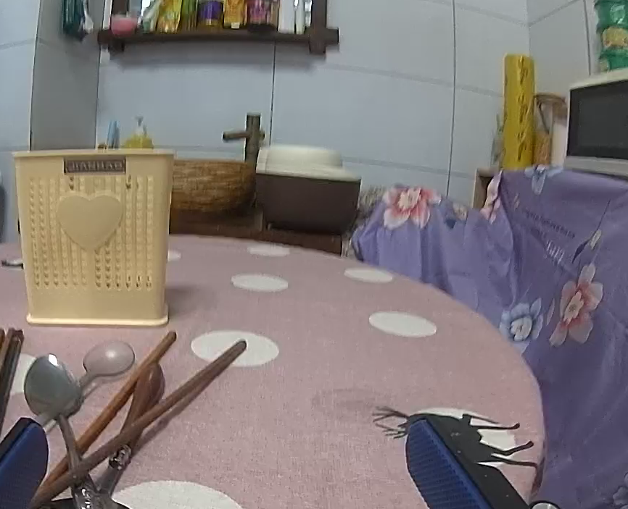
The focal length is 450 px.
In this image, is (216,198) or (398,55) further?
(398,55)

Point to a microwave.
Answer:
[623, 115]

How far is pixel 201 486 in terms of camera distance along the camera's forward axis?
186 mm

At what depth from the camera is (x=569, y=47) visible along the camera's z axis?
1.087 metres

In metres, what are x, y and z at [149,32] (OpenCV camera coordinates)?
(-0.474, -0.708, 1.202)

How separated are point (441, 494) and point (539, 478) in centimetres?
20.6

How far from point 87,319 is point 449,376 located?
31.4 cm

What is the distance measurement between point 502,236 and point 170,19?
1131 mm

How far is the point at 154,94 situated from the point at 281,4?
50.1 centimetres

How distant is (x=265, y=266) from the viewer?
642mm

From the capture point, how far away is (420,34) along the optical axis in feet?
4.348

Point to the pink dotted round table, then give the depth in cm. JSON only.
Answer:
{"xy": [333, 376], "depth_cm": 32.2}

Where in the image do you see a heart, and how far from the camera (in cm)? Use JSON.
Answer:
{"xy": [96, 239], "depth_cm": 34.0}

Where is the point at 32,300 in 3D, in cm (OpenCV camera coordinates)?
(-24.6, 3.7, 33.6)

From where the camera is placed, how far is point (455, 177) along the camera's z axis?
4.673ft

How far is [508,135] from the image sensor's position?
1.205m

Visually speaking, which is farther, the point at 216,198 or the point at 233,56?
the point at 233,56

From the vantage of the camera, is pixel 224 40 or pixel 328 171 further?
pixel 224 40

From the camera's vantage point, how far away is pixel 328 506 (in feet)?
0.610

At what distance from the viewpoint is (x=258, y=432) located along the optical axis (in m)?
0.239
